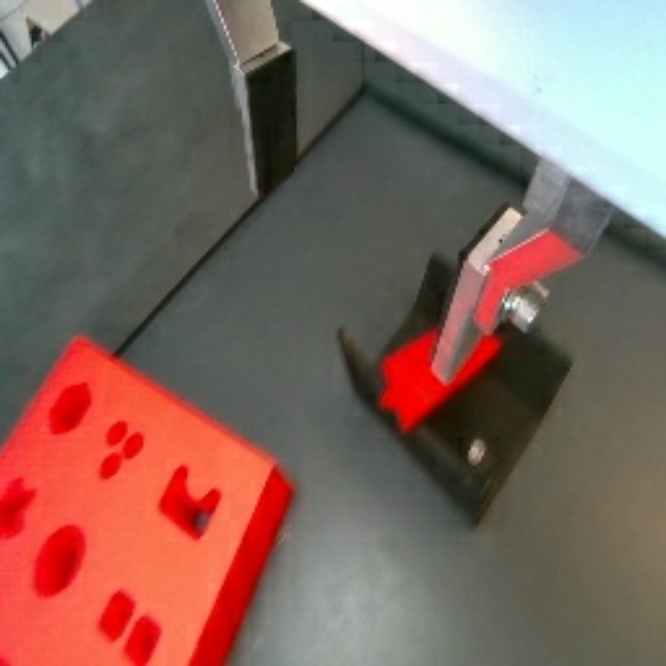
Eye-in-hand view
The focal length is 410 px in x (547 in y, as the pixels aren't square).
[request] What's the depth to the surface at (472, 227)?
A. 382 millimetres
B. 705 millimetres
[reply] A
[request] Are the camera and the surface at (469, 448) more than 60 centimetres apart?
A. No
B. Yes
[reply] A
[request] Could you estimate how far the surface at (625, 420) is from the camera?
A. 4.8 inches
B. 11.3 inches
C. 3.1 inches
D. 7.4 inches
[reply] B
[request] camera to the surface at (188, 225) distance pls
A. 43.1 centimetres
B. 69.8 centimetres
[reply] A
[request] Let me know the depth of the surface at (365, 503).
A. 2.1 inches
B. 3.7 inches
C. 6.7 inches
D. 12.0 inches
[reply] D
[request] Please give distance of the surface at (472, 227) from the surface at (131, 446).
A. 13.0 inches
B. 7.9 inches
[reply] A
